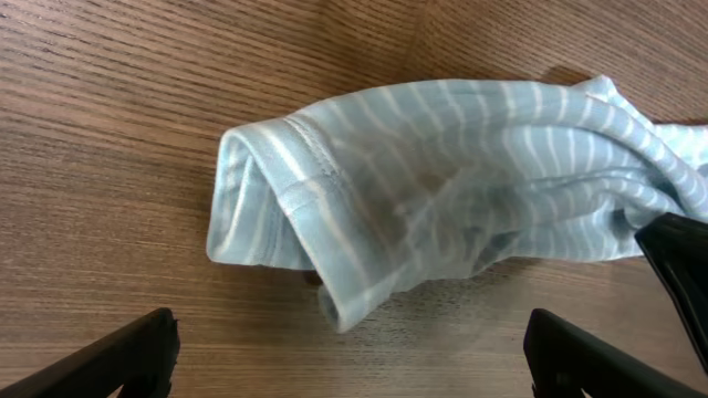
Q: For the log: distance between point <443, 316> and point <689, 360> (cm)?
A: 27.2
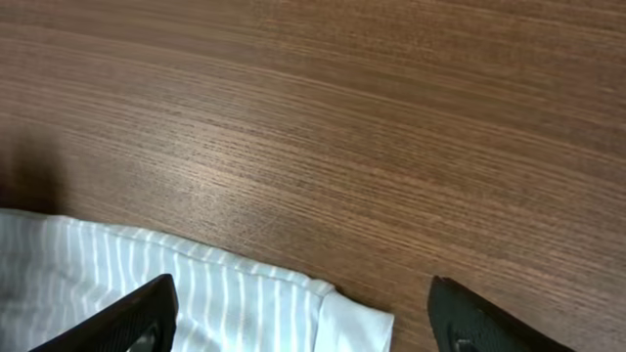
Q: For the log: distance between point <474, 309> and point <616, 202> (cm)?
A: 13.1
